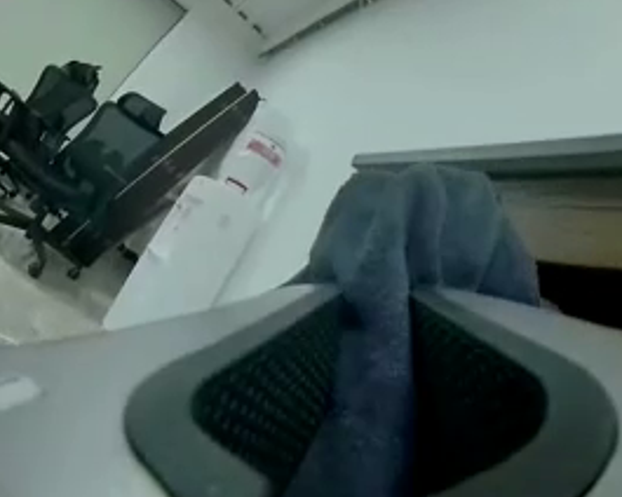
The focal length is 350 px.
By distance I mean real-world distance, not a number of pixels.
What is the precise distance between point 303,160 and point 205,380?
5.310 feet

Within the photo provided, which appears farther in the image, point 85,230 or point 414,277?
point 85,230

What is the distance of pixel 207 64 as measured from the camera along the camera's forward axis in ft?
10.945

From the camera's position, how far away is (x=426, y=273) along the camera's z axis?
0.111 meters

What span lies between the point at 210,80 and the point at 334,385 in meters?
3.853

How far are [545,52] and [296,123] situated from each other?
1.405 m

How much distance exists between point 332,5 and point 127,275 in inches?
103.42

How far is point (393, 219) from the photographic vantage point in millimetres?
112

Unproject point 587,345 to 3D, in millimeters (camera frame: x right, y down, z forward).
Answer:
(58, 26, 67)

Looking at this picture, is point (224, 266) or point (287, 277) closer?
point (287, 277)

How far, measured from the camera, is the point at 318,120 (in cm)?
173.5

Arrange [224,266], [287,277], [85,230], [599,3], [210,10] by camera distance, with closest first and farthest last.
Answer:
[599,3] < [287,277] < [224,266] < [85,230] < [210,10]

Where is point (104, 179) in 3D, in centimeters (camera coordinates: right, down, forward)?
(-111.3, -30.1, 181.4)

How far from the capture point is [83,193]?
1.654m

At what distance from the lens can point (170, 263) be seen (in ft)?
4.717

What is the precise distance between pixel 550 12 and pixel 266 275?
55.29 inches

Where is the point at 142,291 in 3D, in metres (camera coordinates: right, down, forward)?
(-0.666, 0.196, 1.446)

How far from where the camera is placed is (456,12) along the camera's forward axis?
1210 mm

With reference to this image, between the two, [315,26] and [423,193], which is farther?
[315,26]

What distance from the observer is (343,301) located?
0.115m

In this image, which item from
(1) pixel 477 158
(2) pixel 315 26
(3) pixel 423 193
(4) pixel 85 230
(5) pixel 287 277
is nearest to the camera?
(3) pixel 423 193

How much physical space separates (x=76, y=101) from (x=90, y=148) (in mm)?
653

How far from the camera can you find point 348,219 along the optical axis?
119 mm
